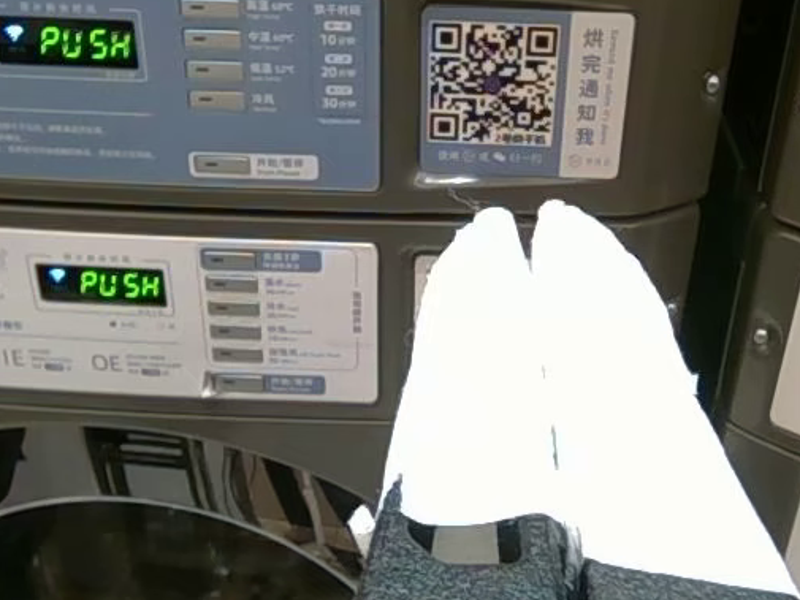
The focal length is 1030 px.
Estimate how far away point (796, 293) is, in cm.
54.2
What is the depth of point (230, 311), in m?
0.560
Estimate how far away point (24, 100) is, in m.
0.500
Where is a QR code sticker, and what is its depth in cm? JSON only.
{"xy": [491, 68], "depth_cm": 49.2}
